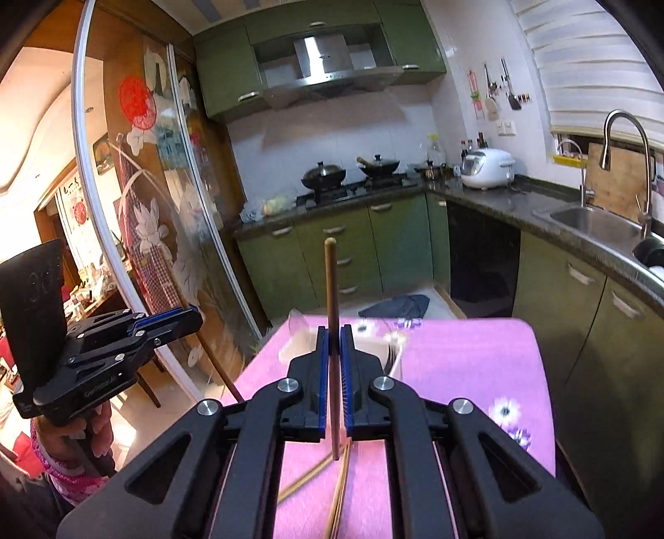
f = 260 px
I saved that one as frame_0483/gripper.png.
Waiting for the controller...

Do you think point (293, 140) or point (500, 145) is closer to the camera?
Point (500, 145)
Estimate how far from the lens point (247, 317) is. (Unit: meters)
1.57 metres
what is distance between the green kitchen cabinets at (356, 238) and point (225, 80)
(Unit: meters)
1.46 metres
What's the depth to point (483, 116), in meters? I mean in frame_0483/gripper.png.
1.28 metres
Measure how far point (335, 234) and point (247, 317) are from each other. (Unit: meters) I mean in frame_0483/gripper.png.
0.78 metres
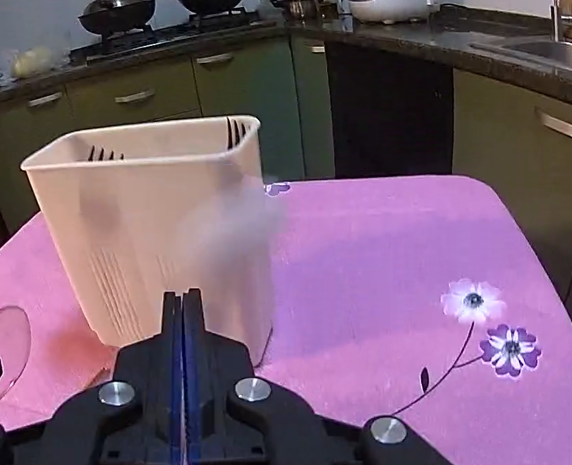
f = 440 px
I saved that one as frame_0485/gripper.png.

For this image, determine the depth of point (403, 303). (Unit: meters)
0.34 metres
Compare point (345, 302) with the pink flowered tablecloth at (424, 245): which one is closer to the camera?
Point (345, 302)
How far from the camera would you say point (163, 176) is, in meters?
0.21 metres
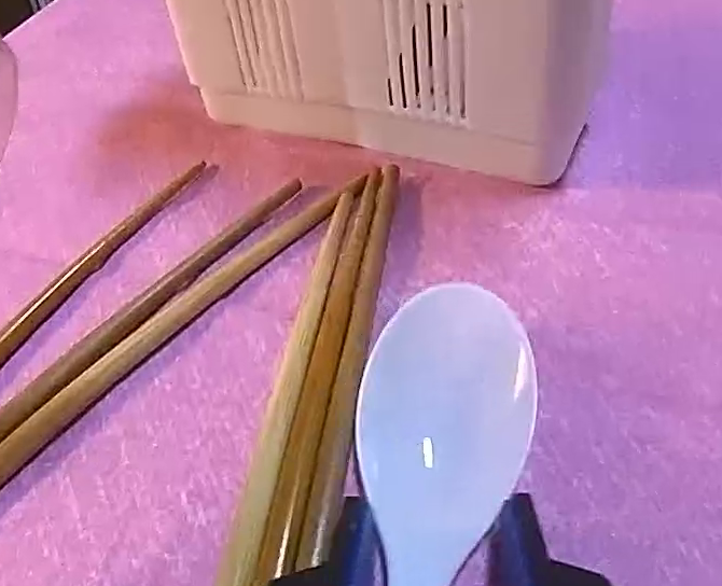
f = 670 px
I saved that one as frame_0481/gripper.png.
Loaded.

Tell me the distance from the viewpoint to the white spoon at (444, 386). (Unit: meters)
0.14 metres
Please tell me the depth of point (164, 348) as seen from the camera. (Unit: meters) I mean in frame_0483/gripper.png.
0.70 metres
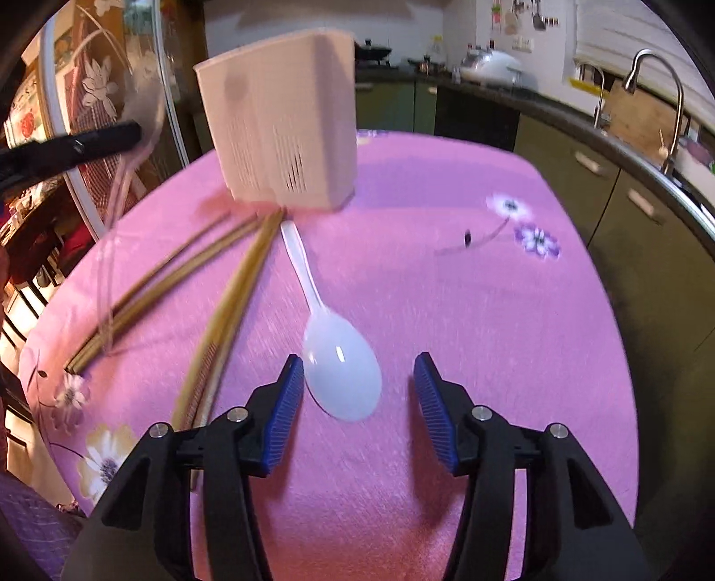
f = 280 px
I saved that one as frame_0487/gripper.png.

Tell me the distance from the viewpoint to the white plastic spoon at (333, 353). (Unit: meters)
0.14 metres
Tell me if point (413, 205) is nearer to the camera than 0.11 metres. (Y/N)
N
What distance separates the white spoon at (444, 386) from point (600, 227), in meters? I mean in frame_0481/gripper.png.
0.08 metres
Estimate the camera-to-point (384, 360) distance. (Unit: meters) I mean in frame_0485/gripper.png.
0.29 metres
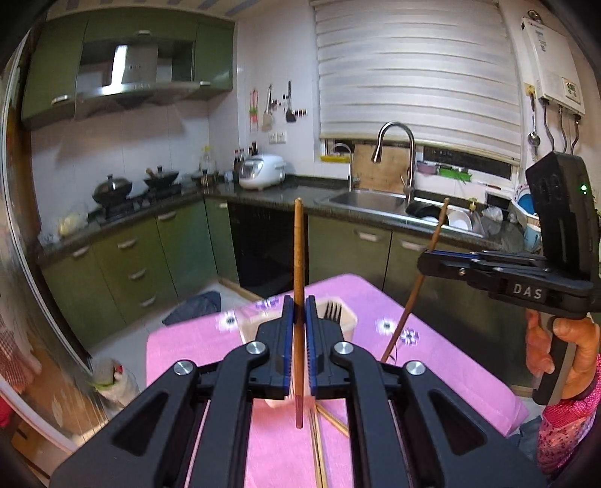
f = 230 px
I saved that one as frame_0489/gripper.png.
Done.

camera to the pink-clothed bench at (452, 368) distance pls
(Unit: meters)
0.33 metres
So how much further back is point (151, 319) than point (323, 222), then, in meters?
0.35 metres
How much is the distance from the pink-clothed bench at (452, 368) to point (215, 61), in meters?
2.29 metres
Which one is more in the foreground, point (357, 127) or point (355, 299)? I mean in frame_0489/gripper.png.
Point (355, 299)
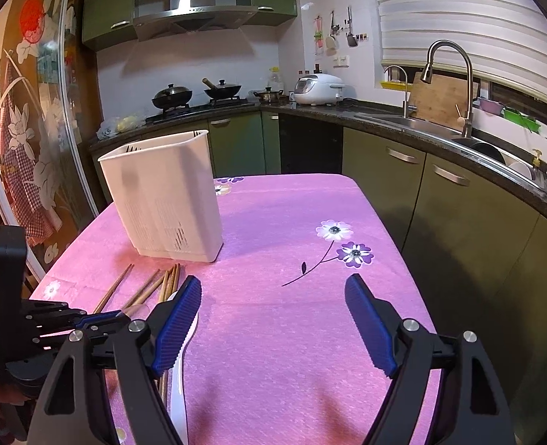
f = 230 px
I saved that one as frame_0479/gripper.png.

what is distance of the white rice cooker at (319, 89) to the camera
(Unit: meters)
1.21 metres
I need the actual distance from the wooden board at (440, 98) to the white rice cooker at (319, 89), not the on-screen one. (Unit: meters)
0.72 metres
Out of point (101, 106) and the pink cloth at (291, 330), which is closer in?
The pink cloth at (291, 330)
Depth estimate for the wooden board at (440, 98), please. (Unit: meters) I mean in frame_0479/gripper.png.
0.81 metres
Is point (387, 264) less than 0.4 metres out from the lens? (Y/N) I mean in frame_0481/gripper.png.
Y
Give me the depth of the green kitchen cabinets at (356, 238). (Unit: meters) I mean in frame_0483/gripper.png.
1.64 metres
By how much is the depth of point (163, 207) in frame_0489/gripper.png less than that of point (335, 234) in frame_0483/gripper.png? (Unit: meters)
0.31 metres
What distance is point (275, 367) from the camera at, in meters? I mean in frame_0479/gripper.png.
0.17 metres
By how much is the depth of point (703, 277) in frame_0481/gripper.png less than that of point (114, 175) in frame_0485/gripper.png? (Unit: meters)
0.06 metres
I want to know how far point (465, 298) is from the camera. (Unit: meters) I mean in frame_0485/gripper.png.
0.33 metres
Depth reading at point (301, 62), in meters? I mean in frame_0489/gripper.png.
1.32 metres
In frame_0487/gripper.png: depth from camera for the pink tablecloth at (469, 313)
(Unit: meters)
0.16 metres
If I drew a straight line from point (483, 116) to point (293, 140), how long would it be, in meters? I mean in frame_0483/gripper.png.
1.47 metres
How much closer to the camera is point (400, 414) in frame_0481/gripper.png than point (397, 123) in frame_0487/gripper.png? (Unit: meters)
1.27 metres
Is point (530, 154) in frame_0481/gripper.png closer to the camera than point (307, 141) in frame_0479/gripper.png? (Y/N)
Y
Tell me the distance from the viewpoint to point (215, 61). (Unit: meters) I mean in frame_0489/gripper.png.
1.37 metres
